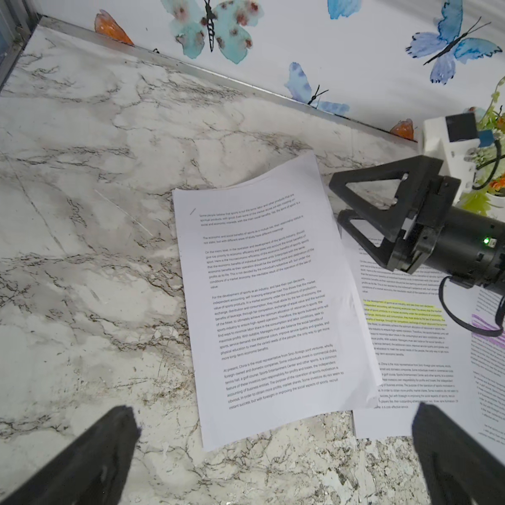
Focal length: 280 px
What's the camera depth reading for the sheet at pixel <282, 349> in inches? Digits only.
14.3
Planning a pinch grasp on the sheet at pixel <282, 349>: how wide is it in inches? Digits only.
9.5
